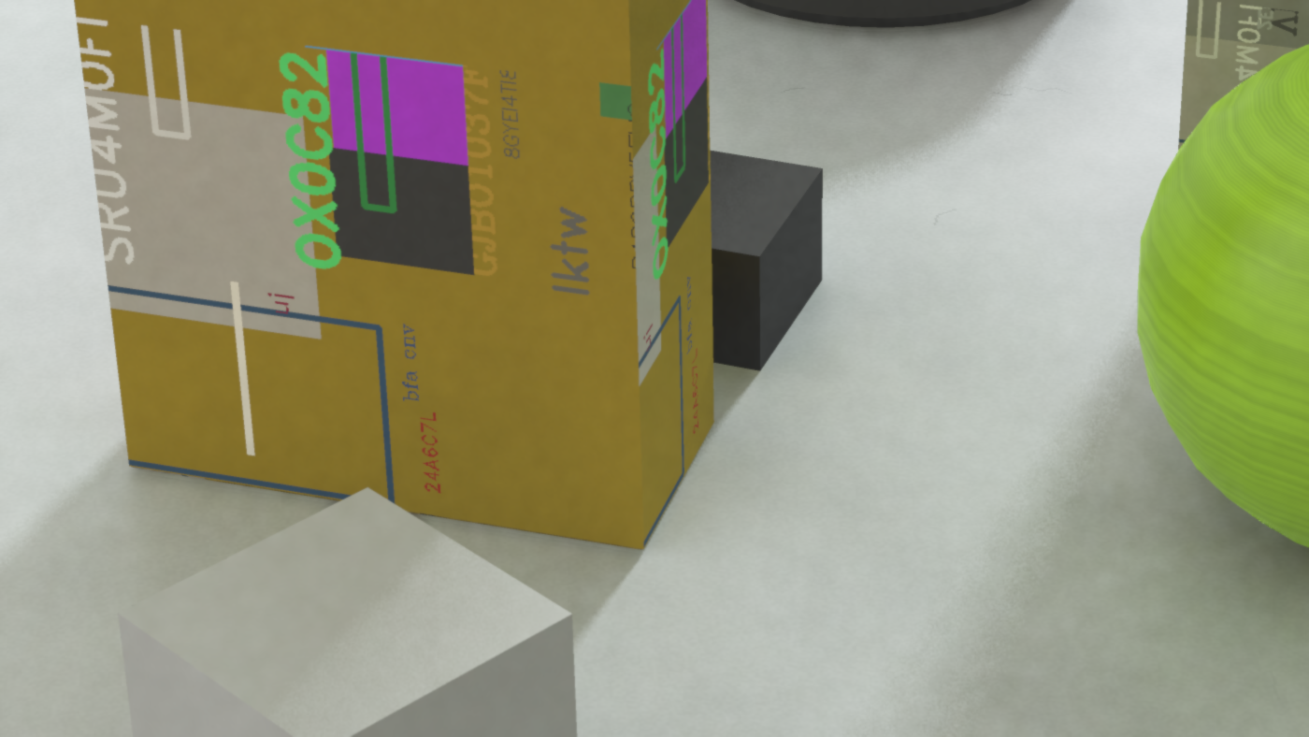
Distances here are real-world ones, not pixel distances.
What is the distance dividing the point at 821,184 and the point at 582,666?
120 millimetres

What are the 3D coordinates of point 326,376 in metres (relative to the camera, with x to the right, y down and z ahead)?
(-0.051, 0.001, 0.548)

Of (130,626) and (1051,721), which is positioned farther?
(1051,721)

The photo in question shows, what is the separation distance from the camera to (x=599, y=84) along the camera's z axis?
1.661ft

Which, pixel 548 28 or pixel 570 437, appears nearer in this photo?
pixel 548 28

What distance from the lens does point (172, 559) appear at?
549 millimetres

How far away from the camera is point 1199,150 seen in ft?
1.714

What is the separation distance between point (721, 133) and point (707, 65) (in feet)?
0.403

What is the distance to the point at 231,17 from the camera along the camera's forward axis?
0.520 m

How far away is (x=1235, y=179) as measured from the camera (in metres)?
0.511

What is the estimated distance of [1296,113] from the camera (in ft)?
1.676

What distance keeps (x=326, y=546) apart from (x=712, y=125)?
212 millimetres

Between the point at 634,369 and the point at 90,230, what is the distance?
149 mm

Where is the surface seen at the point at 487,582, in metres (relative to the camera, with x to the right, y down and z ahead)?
(-0.022, 0.028, 0.468)

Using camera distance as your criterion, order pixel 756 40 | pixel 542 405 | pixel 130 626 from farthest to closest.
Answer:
pixel 756 40
pixel 542 405
pixel 130 626

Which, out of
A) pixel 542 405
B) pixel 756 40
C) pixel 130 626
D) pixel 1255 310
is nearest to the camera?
pixel 130 626

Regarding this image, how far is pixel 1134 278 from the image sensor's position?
616 mm

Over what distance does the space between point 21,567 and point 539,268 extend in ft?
0.314

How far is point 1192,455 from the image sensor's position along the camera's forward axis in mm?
532

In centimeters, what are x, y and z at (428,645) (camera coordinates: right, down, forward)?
(-2.9, 3.6, 45.6)

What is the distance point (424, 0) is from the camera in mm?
508

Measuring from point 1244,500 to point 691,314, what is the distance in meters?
0.091

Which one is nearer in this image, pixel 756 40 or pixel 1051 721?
pixel 1051 721
